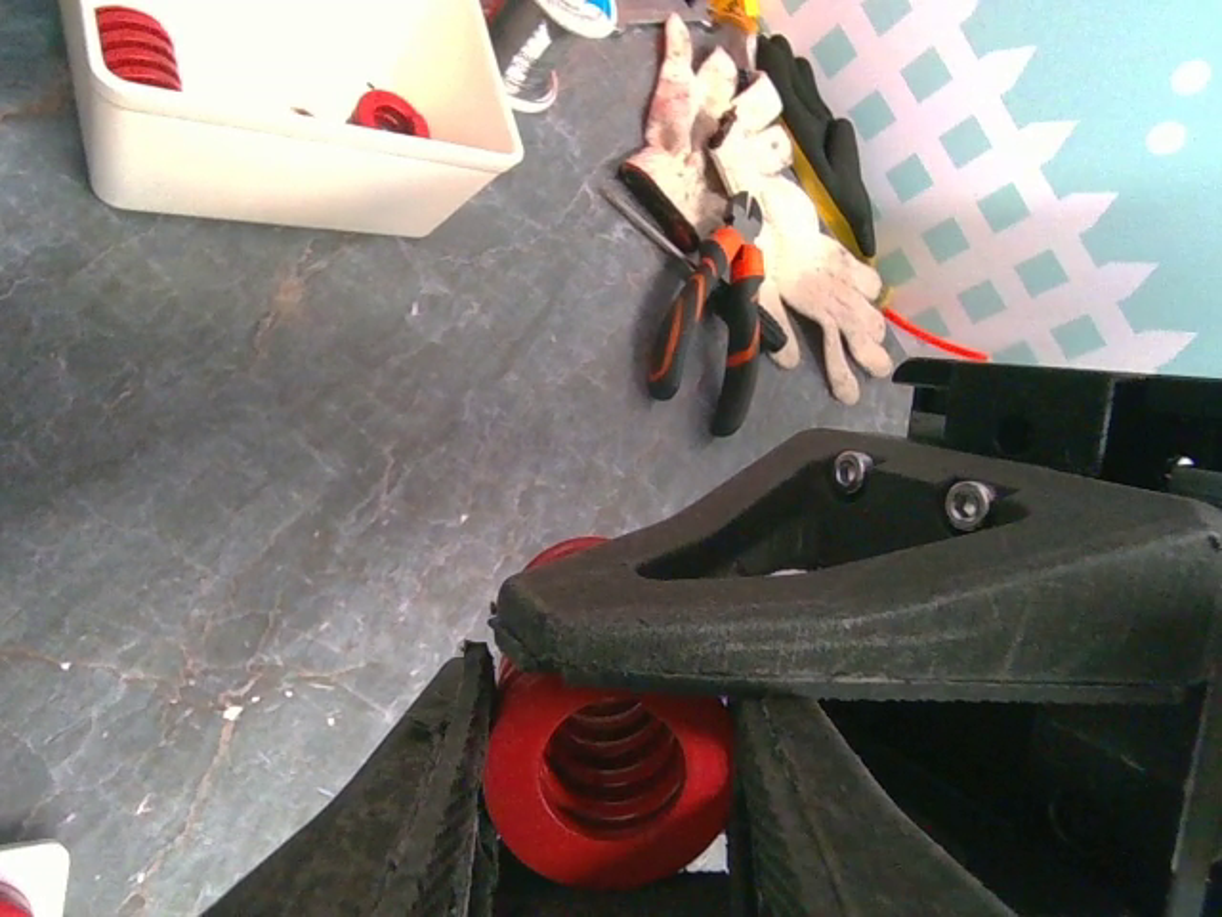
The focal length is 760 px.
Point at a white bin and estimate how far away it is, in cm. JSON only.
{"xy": [222, 148], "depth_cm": 23.2}
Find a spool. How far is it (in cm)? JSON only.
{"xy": [531, 29], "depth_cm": 37.5}
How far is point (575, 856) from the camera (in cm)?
8.7
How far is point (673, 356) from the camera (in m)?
0.392
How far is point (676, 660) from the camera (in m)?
0.079
